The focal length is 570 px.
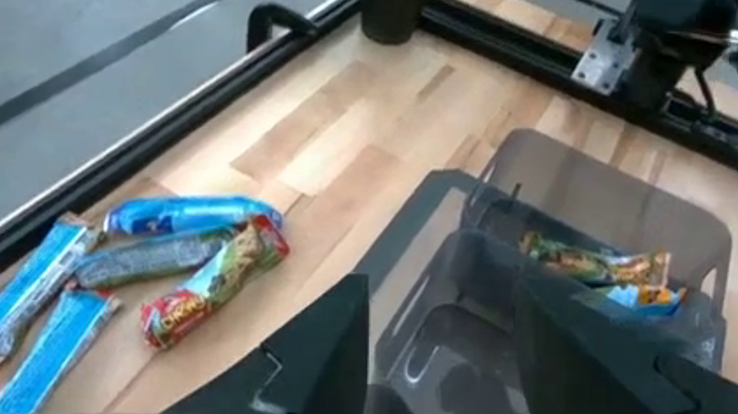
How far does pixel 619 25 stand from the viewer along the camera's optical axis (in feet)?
2.469

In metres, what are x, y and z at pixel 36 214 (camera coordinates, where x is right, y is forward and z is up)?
(-0.255, 0.444, -0.006)

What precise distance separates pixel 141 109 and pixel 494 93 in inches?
55.59

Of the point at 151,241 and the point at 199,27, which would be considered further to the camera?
the point at 199,27

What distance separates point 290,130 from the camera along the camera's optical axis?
567 millimetres

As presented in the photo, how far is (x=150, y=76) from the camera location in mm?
1886

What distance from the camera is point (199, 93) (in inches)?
21.80

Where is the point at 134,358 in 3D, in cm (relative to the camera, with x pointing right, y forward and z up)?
(-15.9, 39.3, -10.3)

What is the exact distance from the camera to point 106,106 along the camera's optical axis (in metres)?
1.765

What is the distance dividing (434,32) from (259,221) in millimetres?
388

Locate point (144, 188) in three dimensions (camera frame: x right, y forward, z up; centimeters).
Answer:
(-19.1, 49.2, 1.6)

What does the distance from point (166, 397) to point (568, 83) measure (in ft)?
1.784

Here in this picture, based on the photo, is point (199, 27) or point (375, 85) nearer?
point (375, 85)

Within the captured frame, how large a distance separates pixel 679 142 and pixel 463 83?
10.16 inches

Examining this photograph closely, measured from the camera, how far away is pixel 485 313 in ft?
1.481

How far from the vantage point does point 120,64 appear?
190.6cm

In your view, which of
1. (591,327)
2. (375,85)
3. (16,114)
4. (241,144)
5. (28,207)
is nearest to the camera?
(591,327)

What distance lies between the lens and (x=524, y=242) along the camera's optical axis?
475 millimetres

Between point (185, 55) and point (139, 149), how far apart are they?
1.610 m

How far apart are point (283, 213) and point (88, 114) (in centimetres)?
148.3

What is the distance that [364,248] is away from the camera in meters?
0.483

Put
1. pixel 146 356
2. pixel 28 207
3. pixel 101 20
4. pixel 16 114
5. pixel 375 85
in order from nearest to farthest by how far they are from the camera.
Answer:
pixel 146 356 → pixel 28 207 → pixel 375 85 → pixel 16 114 → pixel 101 20

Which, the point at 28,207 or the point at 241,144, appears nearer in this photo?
the point at 28,207
